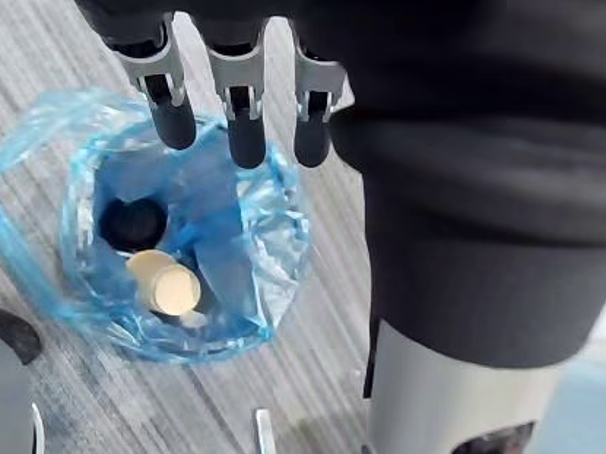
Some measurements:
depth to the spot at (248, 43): 130 mm.
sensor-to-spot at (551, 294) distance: 65 mm.
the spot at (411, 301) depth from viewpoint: 72 mm.
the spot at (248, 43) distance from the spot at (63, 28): 565 mm.
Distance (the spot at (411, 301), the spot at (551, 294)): 21 mm.
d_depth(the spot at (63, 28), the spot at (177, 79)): 425 mm.
